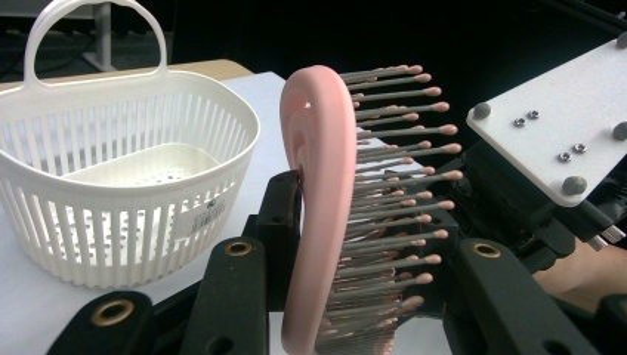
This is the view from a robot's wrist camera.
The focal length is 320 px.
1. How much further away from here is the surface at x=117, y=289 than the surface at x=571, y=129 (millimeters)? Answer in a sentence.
Seen from the camera, the surface at x=117, y=289 lies further off than the surface at x=571, y=129 by about 86 mm.
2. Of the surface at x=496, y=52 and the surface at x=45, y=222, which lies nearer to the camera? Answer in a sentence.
Comparing how far the surface at x=496, y=52 and the surface at x=45, y=222 are from the camera, the nearer is the surface at x=45, y=222.
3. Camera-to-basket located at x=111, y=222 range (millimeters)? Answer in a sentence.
The basket located at x=111, y=222 appears at a camera distance of 169 mm.
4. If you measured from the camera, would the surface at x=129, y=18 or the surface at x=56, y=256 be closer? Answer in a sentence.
Of the surface at x=129, y=18 and the surface at x=56, y=256, the camera is closer to the surface at x=56, y=256.
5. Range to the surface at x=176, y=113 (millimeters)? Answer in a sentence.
The range from the camera to the surface at x=176, y=113 is 276 mm.
